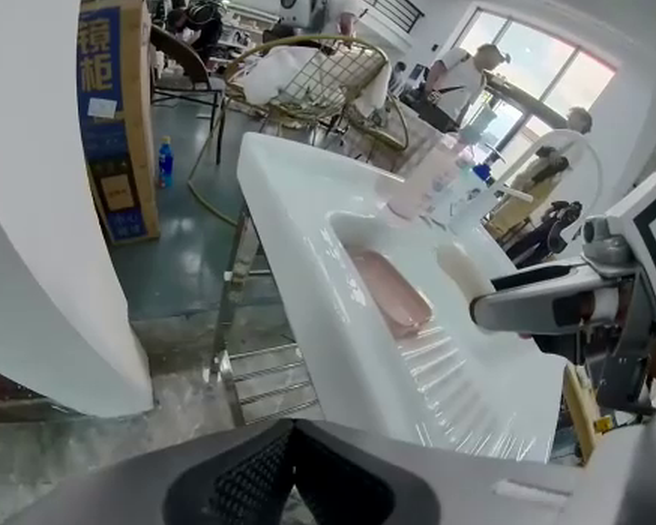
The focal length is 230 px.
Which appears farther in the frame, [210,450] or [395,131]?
[395,131]

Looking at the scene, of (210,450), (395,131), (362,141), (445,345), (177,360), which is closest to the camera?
(210,450)

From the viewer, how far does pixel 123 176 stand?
17.94 inches

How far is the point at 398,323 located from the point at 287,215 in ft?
0.51

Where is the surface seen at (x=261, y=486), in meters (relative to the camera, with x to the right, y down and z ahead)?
(-0.023, 0.085, 0.058)

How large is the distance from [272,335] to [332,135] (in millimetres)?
2742

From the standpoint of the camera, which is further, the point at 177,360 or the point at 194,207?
the point at 194,207

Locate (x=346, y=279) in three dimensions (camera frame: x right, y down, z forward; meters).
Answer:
(0.013, 0.012, 0.165)

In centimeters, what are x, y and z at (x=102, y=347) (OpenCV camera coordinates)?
(-35.0, 11.8, 23.4)

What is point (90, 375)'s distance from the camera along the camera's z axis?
24.1 cm

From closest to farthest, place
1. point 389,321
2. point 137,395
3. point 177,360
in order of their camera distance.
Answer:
point 389,321, point 137,395, point 177,360

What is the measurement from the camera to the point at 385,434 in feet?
0.30

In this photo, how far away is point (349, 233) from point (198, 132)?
65.54 inches

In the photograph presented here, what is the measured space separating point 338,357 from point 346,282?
5.6 centimetres

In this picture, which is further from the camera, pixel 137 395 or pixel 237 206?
pixel 237 206

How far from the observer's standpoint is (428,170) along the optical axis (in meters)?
0.30

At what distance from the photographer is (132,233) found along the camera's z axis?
1.904 feet

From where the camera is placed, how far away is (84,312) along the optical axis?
0.643ft

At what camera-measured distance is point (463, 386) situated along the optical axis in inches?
8.89

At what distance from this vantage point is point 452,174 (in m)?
0.31

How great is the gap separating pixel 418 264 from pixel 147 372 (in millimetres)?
856

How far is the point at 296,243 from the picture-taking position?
0.16 m

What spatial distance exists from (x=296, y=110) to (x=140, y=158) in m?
0.50
